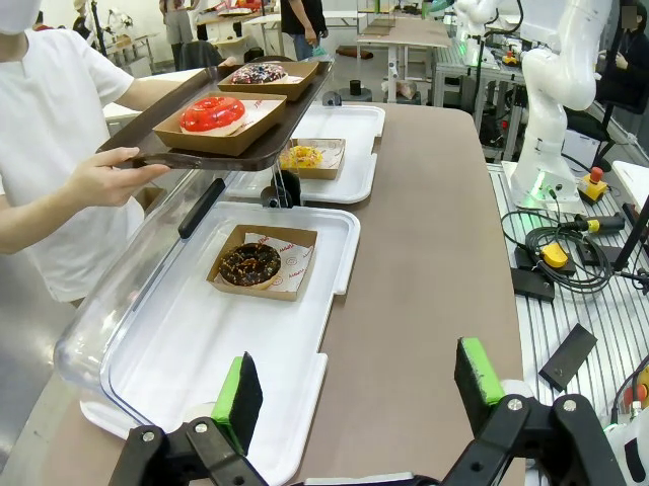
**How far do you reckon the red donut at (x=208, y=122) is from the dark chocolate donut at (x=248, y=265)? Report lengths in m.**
0.216 m

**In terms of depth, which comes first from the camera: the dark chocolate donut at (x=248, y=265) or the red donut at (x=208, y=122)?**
the red donut

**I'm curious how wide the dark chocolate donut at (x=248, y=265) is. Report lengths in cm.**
8.8 cm

